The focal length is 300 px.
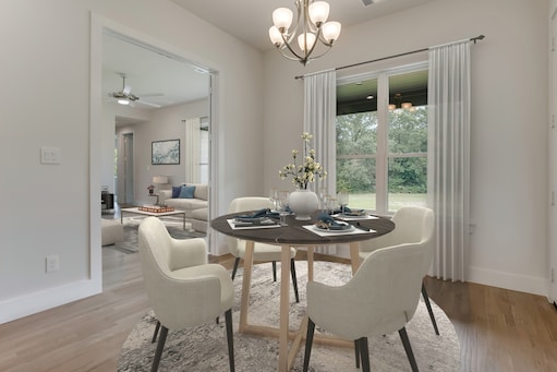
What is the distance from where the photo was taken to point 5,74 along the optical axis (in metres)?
2.10

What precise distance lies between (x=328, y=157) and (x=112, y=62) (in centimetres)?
404

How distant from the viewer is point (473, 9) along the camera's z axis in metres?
2.97

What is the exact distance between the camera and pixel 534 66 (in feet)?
8.97

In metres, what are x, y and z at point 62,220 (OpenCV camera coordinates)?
(-1.78, 0.28, 2.43)

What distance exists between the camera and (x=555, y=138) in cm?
252

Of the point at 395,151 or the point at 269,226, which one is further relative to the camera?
the point at 395,151

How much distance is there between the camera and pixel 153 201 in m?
8.76

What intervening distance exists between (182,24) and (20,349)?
3.24 meters

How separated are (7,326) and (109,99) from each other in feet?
21.8

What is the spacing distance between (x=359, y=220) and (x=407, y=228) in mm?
539

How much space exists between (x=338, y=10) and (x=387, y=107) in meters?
1.26

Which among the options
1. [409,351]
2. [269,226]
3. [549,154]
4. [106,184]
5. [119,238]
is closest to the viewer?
[409,351]

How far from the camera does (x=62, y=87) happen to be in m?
2.39

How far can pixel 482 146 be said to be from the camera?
299cm

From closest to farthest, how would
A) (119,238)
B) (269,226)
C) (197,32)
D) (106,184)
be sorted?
1. (269,226)
2. (197,32)
3. (119,238)
4. (106,184)

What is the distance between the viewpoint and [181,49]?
3305 mm

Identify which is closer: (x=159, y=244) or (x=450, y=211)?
(x=159, y=244)

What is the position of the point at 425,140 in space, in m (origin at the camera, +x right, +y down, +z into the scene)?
(1.63, -0.52, 3.34)

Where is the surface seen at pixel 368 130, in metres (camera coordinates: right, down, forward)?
(1.13, -0.70, 3.73)

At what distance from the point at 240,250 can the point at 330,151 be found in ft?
6.42

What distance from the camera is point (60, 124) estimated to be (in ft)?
7.85

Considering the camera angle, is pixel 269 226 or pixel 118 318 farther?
pixel 118 318
